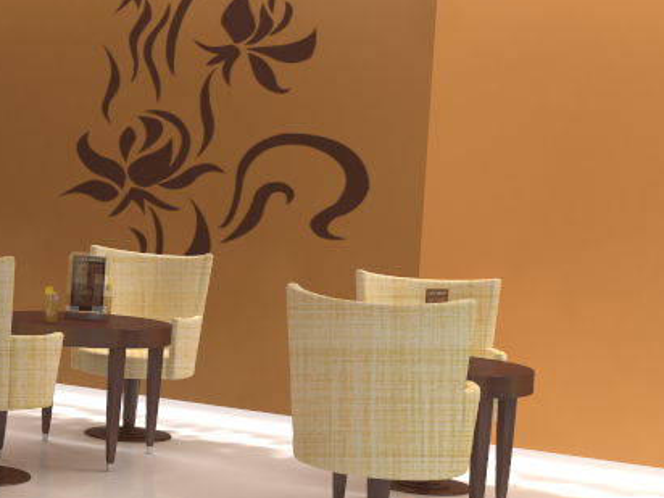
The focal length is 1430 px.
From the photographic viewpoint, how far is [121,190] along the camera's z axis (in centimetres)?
873

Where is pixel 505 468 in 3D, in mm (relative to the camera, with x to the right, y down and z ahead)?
(757, 964, 6443)

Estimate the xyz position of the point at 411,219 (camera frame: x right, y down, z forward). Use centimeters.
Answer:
(44, -16, 803)

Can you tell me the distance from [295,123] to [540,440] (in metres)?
2.24

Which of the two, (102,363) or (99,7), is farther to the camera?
(99,7)

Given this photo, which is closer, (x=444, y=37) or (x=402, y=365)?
(x=402, y=365)

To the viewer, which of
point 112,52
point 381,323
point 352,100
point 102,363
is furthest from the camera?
point 112,52

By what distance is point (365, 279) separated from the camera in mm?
7138

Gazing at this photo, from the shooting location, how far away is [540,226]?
25.4ft

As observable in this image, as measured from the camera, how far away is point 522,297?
779cm

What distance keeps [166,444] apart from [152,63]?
2.41 meters

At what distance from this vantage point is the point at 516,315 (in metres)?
7.81

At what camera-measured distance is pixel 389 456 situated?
206 inches

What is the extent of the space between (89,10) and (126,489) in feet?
11.8

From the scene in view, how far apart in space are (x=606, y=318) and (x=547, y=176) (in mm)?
805

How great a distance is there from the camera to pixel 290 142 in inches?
327

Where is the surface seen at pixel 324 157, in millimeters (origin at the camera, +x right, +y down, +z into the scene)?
(-43, -528, 8217)

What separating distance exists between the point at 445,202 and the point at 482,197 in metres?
0.21

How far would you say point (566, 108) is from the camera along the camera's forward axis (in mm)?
7702

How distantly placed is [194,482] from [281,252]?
6.62ft

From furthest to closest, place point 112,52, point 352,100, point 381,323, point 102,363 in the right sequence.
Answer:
point 112,52 > point 352,100 > point 102,363 > point 381,323

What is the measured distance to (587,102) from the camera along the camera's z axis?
7.66 metres
